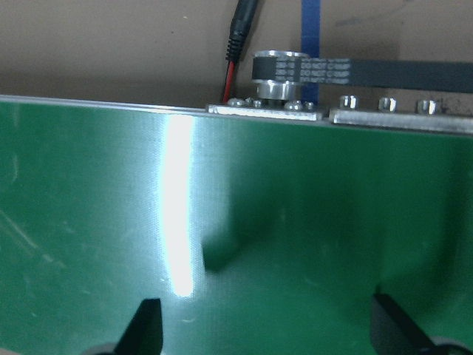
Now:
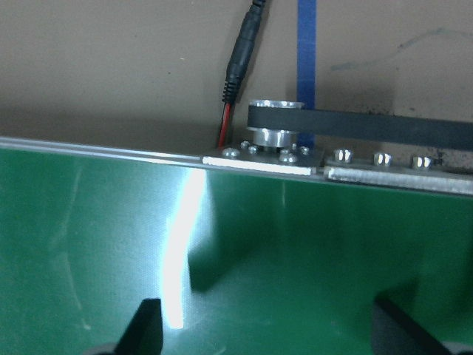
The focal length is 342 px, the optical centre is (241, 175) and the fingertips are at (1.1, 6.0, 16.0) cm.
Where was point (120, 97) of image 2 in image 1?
[122, 59]
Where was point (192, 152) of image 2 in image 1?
[197, 105]
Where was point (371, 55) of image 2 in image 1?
[376, 9]
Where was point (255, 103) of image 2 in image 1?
[260, 54]
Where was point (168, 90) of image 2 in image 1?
[171, 50]
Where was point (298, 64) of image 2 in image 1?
[302, 21]
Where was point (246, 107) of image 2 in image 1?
[250, 63]
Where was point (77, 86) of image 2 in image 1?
[78, 48]
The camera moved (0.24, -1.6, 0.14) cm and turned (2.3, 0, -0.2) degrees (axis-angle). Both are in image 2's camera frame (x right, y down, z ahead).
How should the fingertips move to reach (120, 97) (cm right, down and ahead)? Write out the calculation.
Match in image 1: (122, 59)
Lens distortion: small
With the camera's turn undone = (122, 59) rotated by (-2.3, 0, 0.2) degrees = (124, 74)
Parallax in y = 74 - 97 = -23 px
Pixels from centre = 74 - 175 = -101 px
Depth = (focal length · move down - pixels from centre · move ahead) / parallax = (342 · (-1.6) - (-101) · 0.14) / (-23) = (-547.2 - (-14.14)) / (-23) = -533.06 / (-23) = 23.2 cm
Right of the camera = (x - centre x) · depth / focal length = (120 - 241) · 23.2 / 342 = -8.2 cm
Down from the camera = (y - centre y) · depth / focal length = (97 - 175) · 23.2 / 342 = -5.3 cm
From the fingertips = (right, down, depth) - fingertips = (-8.2, -5.3, 23.2) - (1.1, 6.0, 16.0) = (-9.3, -11.3, 7.2) cm
Between the fingers? no
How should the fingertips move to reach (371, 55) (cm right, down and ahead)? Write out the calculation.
Match in image 1: (376, 9)
Lens distortion: small
With the camera's turn undone = (376, 9) rotated by (-2.3, 0, 0.2) degrees = (374, 26)
Parallax in y = 26 - 55 = -29 px
Pixels from centre = 26 - 175 = -149 px
Depth = (focal length · move down - pixels from centre · move ahead) / parallax = (342 · (-1.6) - (-149) · 0.14) / (-29) = (-547.2 - (-20.86)) / (-29) = -526.34 / (-29) = 18.1 cm
Right of the camera = (x - centre x) · depth / focal length = (371 - 241) · 18.1 / 342 = 6.9 cm
Down from the camera = (y - centre y) · depth / focal length = (55 - 175) · 18.1 / 342 = -6.4 cm
From the fingertips = (right, down, depth) - fingertips = (6.9, -6.4, 18.1) - (1.1, 6.0, 16.0) = (5.8, -12.4, 2.1) cm
Between the fingers? no
